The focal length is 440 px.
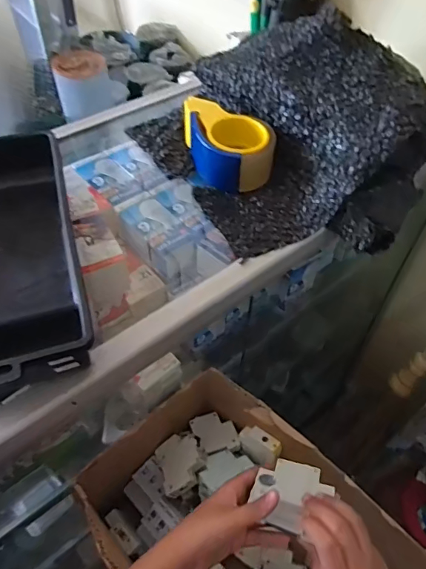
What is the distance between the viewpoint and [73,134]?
70.2cm

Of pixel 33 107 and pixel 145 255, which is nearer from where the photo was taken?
pixel 145 255

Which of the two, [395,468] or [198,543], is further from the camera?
[395,468]

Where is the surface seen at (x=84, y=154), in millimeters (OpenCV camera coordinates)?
(-204, -205, 723)

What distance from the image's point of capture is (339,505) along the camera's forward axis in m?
0.377

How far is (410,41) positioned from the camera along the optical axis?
789mm

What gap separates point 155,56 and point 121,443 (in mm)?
1063

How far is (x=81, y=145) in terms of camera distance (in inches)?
28.21

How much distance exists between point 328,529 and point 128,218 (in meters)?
0.478

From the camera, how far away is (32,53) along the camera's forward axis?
1.562 m

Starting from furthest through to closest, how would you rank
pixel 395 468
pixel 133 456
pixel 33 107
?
pixel 395 468 > pixel 33 107 > pixel 133 456

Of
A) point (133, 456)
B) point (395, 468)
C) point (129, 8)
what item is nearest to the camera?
point (133, 456)

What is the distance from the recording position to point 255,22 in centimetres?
91.7

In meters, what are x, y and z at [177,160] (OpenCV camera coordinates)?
(-0.048, -0.173, 0.633)

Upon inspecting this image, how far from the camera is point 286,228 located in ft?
1.779

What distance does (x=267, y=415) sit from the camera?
55.8 cm

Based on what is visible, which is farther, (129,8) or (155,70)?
(129,8)

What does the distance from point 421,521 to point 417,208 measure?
33.22 inches

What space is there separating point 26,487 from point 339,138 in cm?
75.1

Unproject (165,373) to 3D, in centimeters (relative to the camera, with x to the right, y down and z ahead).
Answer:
(-5.9, 11.5, 55.3)

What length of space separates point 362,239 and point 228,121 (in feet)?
0.757

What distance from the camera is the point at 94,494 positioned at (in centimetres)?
55.5

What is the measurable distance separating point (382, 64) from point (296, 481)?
1.689 ft
